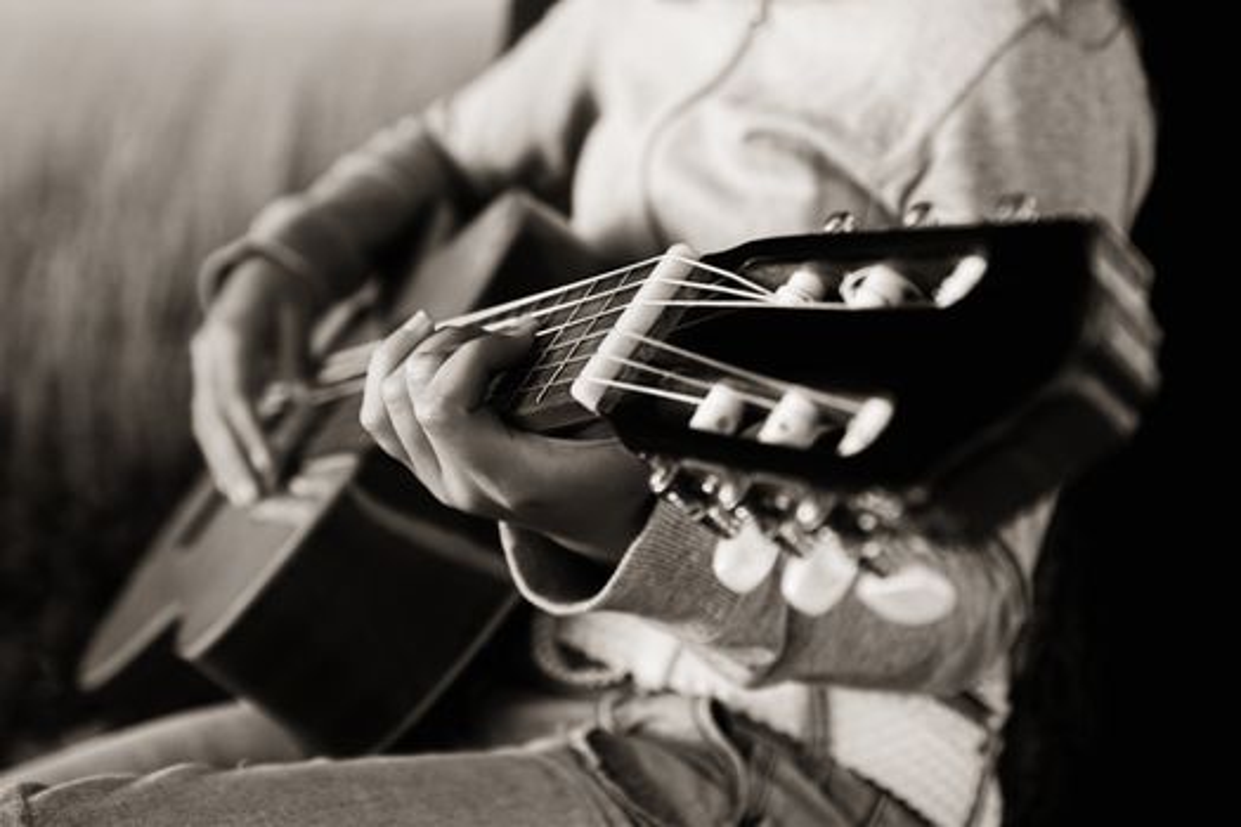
1. From where this photo was taken, how far away is the guitar @ column 686, row 400?
78.0 cm
